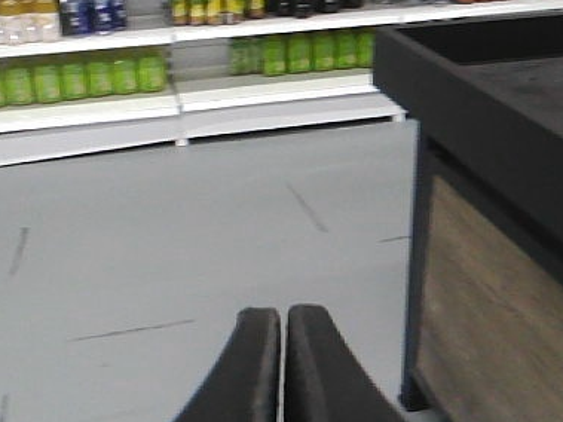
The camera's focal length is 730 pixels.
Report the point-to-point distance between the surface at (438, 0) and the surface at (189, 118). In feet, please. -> About 3.7 feet, straight-line.
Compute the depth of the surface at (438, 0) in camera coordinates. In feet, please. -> Its depth is about 9.8 feet.
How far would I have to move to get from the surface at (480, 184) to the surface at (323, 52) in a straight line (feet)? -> roughly 6.8 feet
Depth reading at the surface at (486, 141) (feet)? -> Somewhere near 2.9 feet.
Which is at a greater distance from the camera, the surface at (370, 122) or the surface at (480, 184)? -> The surface at (370, 122) is further away.
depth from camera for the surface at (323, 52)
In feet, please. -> About 10.0 feet from the camera.
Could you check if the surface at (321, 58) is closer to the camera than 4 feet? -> no
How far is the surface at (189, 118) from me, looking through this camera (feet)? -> Depth: 9.1 feet.
